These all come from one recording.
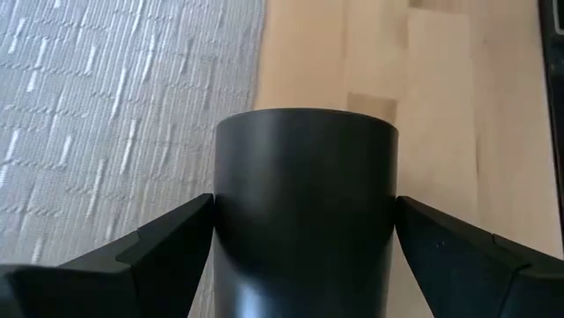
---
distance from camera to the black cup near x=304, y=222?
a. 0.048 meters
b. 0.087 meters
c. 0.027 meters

b.

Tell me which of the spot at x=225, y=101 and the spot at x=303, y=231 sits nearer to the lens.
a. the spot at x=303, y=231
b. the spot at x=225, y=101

a.

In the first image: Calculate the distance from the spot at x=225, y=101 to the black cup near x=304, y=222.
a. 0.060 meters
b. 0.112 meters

b.

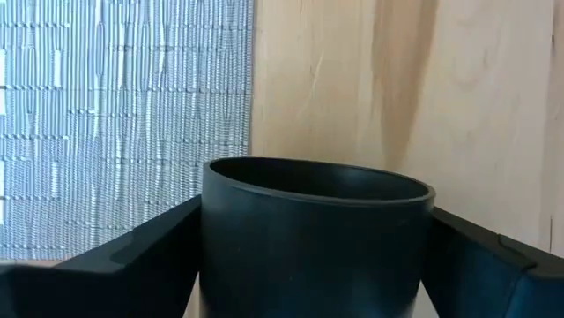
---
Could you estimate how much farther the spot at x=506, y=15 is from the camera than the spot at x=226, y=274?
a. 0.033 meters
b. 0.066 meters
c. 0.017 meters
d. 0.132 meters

b.

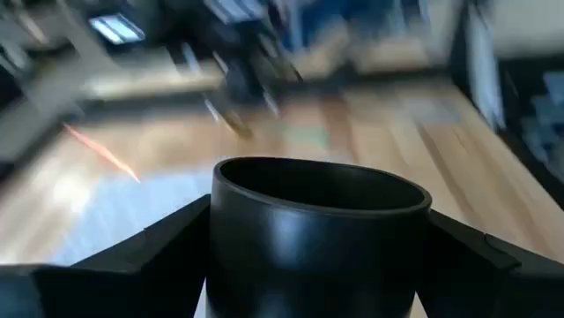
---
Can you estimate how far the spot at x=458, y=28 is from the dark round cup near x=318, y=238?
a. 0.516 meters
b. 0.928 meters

a.

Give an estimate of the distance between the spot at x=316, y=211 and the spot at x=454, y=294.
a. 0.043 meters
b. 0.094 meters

a.

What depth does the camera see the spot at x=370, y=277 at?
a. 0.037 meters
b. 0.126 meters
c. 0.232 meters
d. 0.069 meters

d.

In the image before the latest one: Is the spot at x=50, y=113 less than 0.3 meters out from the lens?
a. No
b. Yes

b.

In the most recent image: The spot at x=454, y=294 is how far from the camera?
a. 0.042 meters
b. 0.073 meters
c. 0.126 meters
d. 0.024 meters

b.

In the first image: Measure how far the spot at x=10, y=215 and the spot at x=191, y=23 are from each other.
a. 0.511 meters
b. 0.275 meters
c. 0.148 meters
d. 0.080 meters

c.

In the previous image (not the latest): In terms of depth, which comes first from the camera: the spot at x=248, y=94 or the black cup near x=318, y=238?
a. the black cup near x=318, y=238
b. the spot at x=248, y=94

a.

